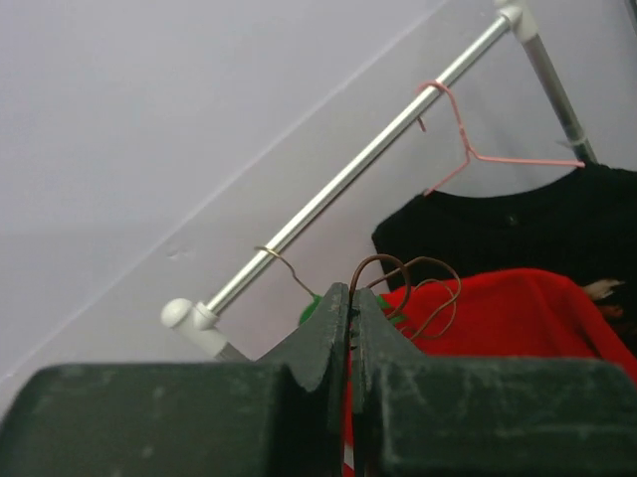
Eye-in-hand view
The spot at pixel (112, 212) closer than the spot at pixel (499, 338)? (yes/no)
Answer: No
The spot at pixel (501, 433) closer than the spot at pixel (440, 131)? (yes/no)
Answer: Yes
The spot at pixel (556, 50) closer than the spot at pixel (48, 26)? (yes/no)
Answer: No
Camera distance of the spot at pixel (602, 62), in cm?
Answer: 71.1
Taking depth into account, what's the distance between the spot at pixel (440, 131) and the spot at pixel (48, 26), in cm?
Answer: 52.4
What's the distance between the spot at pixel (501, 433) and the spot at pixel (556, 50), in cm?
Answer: 82.5
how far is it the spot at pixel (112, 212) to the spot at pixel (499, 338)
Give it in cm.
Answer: 48.0
